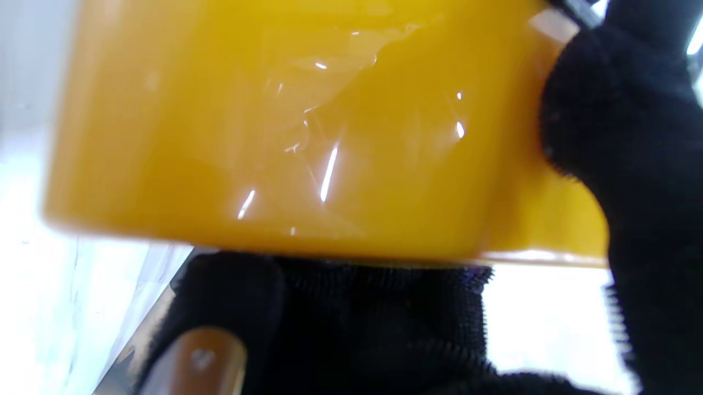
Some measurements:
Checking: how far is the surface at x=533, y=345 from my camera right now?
The depth is 59.4cm.

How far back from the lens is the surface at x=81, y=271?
Looks like 24.1cm.

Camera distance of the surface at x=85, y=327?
Depth: 32.4cm.

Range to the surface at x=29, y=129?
The camera is 12.6cm from the surface at x=29, y=129.

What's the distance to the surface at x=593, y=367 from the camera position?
Looks like 61.0cm.

